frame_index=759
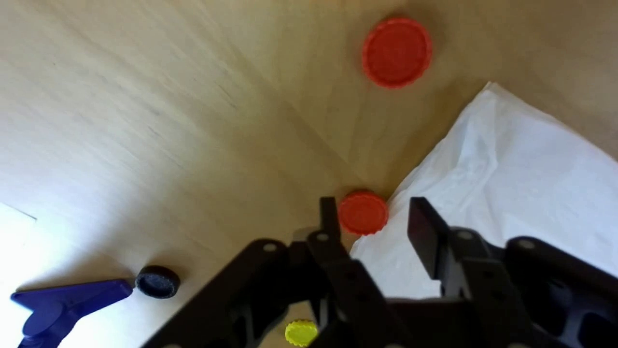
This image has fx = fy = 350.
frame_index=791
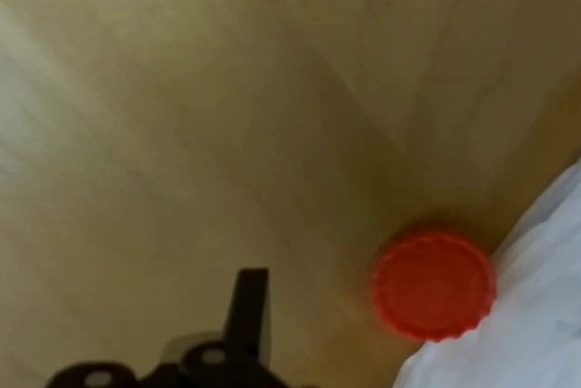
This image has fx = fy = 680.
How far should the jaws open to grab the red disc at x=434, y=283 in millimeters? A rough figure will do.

33 mm.

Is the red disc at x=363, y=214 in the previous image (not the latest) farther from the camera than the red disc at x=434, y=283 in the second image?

Yes.

